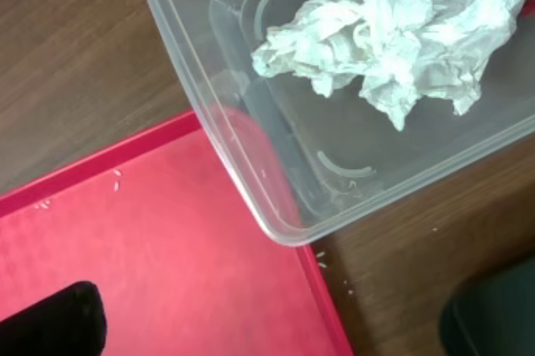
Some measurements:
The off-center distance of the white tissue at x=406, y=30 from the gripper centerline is 0.035 m to the right.
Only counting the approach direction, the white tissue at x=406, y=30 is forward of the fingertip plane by 0.228 m.
